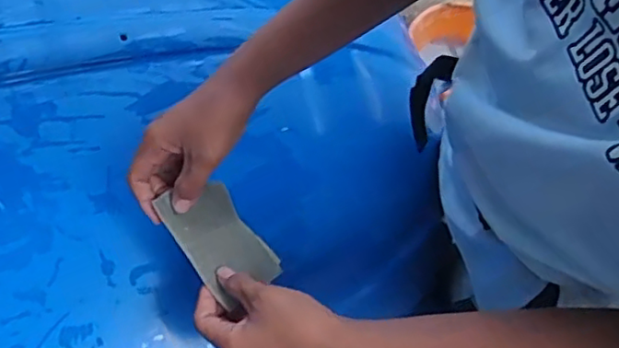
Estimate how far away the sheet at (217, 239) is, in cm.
53.7
